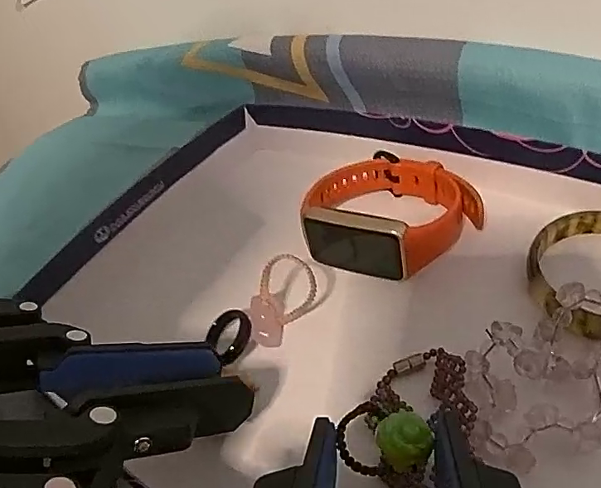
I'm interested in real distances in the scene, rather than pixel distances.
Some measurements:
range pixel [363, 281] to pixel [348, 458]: 7.5 cm
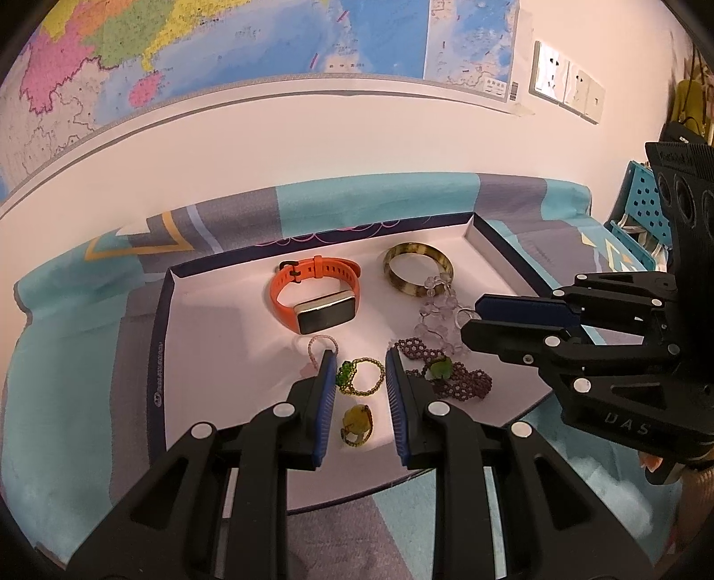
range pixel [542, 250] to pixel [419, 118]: 21.3 cm
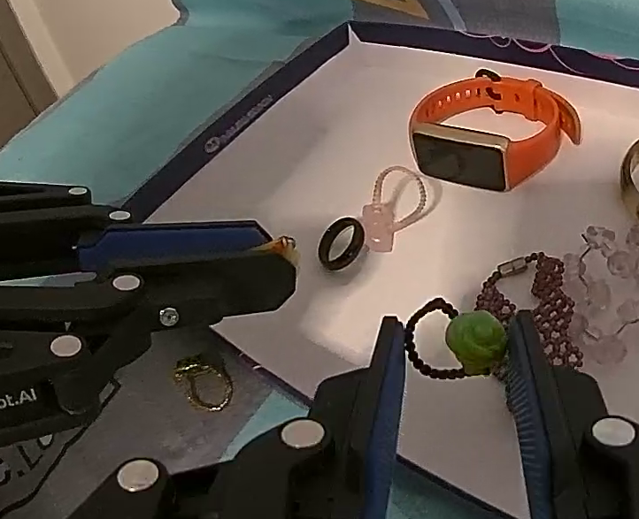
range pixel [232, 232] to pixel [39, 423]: 8.6 cm
